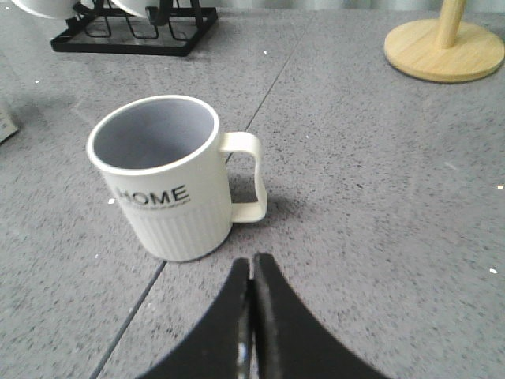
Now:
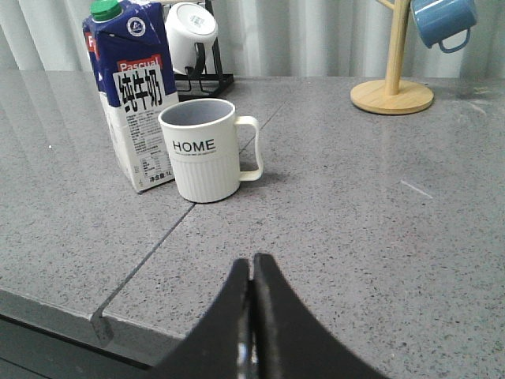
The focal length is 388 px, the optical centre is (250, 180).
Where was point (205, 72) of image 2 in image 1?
[177, 5]
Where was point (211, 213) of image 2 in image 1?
[189, 285]
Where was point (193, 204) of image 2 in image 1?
[163, 263]
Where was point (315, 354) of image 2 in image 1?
on the gripper
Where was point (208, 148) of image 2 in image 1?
[177, 198]
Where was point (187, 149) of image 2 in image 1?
[141, 202]
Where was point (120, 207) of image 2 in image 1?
[51, 267]
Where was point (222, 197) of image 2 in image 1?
[206, 251]
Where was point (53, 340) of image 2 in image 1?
out of view
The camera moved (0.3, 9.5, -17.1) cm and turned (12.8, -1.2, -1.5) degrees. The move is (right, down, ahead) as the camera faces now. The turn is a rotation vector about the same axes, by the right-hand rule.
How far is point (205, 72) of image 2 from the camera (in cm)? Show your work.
Match in image 1: (177, 5)
Lens distortion: small
Without the rotation = (177, 5) rotated by (-12.8, 1.2, 1.5) degrees = (193, 100)
Parallax in y = 100 - 72 = 28 px
Pixels from centre = 100 - 180 = -80 px
Depth = (focal length * move down - pixels from centre * move ahead) / parallax = (388 * 9.5 - (-80) * (-17.1)) / 28 = (3686 - 1368) / 28 = 2318 / 28 = 82.8 cm
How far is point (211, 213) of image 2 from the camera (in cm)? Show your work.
Match in image 1: (189, 285)
Lens distortion: small
Without the rotation = (189, 285) rotated by (-12.8, 1.2, 1.5) degrees = (188, 383)
Parallax in y = 383 - 213 = 170 px
Pixels from centre = 383 - 180 = 203 px
Depth = (focal length * move down - pixels from centre * move ahead) / parallax = (388 * 9.5 - 203 * (-17.1)) / 170 = (3686 - (-3471.3)) / 170 = 7157.3 / 170 = 42.1 cm
